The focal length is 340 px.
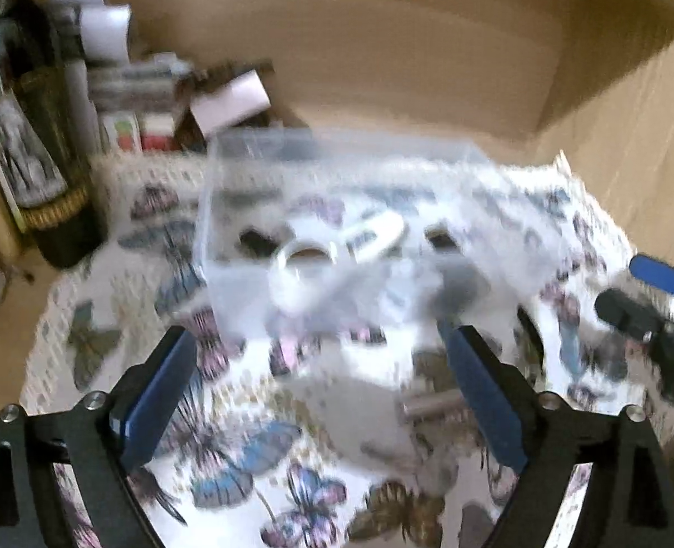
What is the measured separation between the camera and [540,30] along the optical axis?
0.33 m

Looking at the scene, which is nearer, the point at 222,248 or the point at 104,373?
the point at 104,373

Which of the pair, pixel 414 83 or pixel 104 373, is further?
pixel 414 83

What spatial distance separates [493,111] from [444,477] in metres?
0.47

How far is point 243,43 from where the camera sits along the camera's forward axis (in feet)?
0.96

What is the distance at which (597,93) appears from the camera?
317 mm

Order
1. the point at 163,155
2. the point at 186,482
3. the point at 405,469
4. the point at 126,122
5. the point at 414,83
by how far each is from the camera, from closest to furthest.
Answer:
the point at 186,482 < the point at 405,469 < the point at 126,122 < the point at 163,155 < the point at 414,83

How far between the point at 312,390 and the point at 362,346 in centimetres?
4.7

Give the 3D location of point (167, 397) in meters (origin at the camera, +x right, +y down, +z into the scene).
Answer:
(-0.046, 0.036, 0.082)

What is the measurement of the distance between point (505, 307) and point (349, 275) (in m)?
0.16

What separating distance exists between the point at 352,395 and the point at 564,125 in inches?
18.93

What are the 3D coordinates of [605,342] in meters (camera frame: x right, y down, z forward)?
(0.259, 0.074, 0.250)

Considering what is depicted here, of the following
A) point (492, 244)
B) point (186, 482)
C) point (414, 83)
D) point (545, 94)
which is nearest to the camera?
point (186, 482)

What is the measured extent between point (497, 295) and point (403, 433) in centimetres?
12.6

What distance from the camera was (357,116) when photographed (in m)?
0.39

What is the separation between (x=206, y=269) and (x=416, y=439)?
0.15m

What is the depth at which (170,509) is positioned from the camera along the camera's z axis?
0.13 meters

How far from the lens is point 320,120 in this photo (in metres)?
0.38

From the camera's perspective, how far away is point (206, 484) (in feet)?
0.48

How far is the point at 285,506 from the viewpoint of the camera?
14.7 cm

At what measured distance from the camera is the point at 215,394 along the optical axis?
0.18m

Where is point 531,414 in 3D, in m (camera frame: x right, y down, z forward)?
(0.045, 0.034, 0.066)

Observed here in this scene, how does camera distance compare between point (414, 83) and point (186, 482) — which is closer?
point (186, 482)
